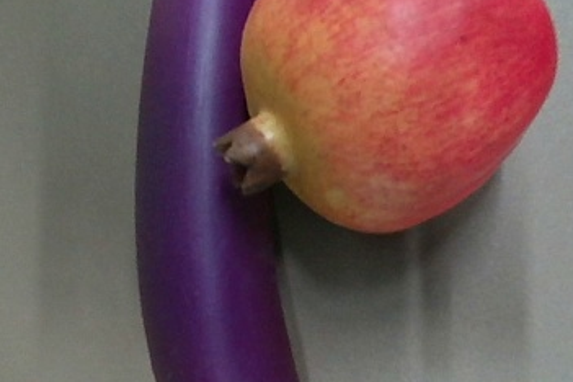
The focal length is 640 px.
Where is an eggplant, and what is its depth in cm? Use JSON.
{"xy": [208, 281], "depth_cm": 16.9}
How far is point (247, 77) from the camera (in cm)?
15.0
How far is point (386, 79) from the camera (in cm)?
12.8
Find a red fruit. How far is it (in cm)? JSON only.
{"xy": [400, 53], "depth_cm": 12.8}
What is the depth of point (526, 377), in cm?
19.5
